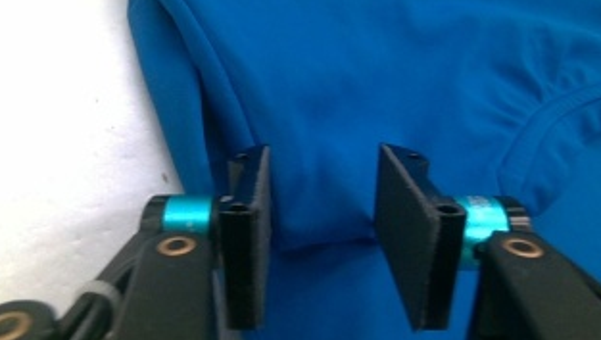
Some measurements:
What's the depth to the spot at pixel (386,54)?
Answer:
6.0 inches from the camera.
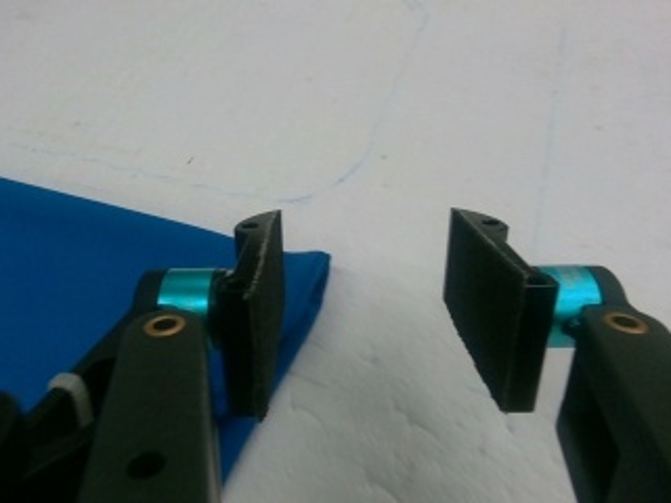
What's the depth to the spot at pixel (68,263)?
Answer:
6.6 inches from the camera.
